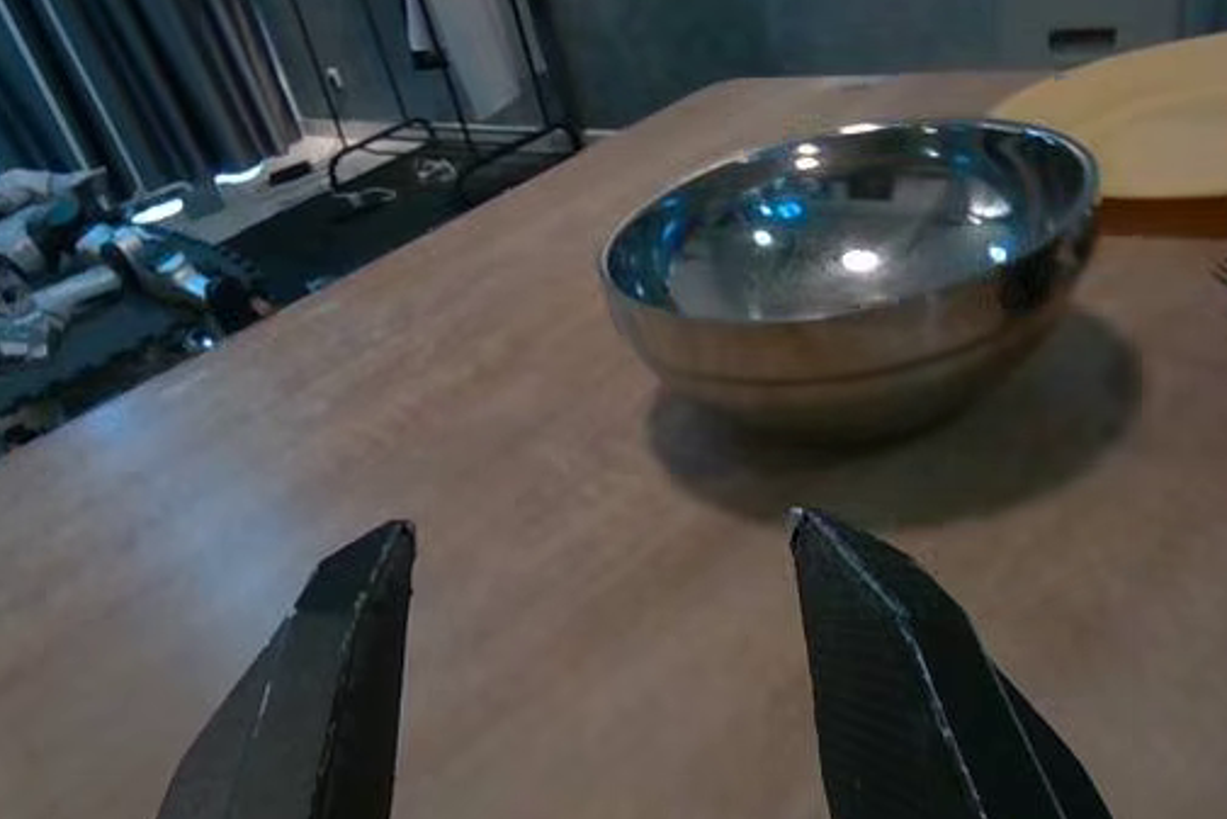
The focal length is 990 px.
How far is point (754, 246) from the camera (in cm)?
37.9
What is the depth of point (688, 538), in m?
0.326
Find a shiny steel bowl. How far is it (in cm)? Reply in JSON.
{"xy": [832, 285], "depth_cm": 36.2}
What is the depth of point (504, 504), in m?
0.371
